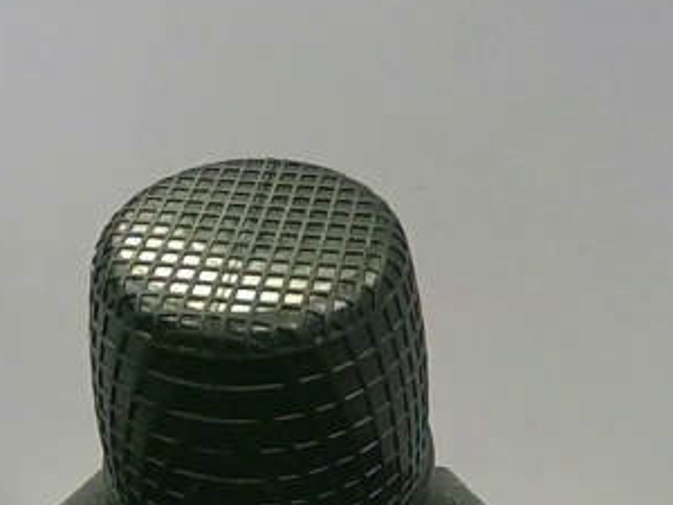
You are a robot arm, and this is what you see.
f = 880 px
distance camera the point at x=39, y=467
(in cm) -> 93.2 cm
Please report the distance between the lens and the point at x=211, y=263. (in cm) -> 9.2 cm
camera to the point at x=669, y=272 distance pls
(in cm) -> 56.1 cm
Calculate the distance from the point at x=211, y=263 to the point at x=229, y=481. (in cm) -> 2.3 cm
